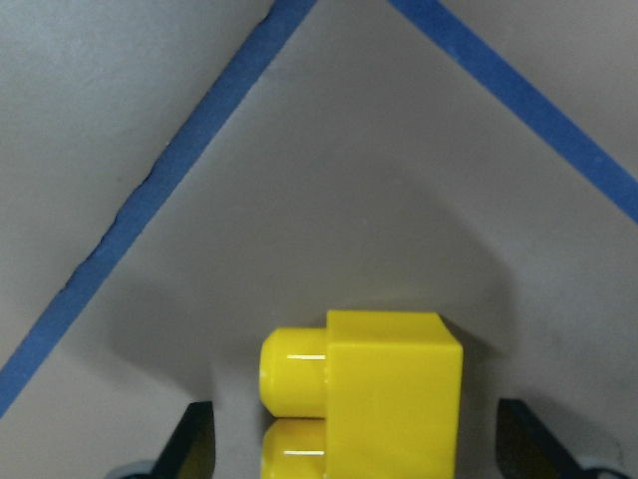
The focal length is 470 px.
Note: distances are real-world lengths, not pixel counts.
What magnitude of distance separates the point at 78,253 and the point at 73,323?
0.024 m

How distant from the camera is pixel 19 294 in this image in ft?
0.494

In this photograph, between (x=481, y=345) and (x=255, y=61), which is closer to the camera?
(x=255, y=61)

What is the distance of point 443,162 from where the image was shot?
150mm

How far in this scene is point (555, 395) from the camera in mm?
170

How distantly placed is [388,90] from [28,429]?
0.166 meters

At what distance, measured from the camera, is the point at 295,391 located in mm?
134

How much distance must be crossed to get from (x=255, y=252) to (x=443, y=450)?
8.1cm

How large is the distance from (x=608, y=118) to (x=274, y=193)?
110 mm

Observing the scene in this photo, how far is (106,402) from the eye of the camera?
0.160 m

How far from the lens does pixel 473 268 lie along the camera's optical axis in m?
0.159

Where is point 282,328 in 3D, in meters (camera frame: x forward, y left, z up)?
(0.149, 0.014, -0.029)

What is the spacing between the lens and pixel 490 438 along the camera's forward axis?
0.171 metres

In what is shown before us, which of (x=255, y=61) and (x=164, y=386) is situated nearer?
(x=255, y=61)

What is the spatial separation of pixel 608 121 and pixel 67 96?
0.550ft

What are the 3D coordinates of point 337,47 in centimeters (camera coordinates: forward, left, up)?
(14.0, -0.3, 5.7)

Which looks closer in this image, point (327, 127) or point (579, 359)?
point (327, 127)

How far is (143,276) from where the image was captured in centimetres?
15.2

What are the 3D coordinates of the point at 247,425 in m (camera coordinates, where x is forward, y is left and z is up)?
(0.166, 0.028, -0.066)

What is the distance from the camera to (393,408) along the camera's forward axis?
0.125 m
